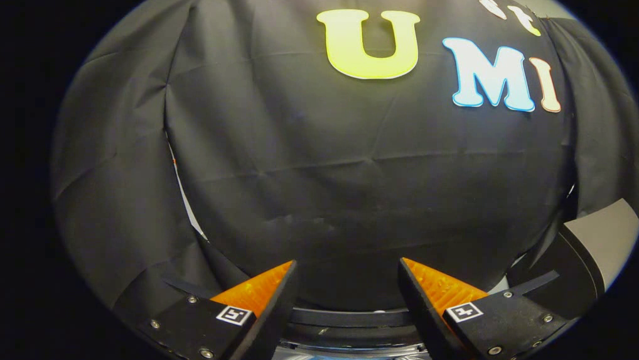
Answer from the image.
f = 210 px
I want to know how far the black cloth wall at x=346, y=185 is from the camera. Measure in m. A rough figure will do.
0.63 m.

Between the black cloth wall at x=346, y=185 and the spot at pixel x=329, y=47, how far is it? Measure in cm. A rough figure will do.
49 cm.

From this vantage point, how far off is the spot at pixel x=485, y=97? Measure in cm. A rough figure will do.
46 cm.

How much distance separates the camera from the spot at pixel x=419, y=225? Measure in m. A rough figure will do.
0.67 m.

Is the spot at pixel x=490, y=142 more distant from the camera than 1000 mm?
Nope.

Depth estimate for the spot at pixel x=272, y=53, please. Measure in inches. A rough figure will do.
19 in.

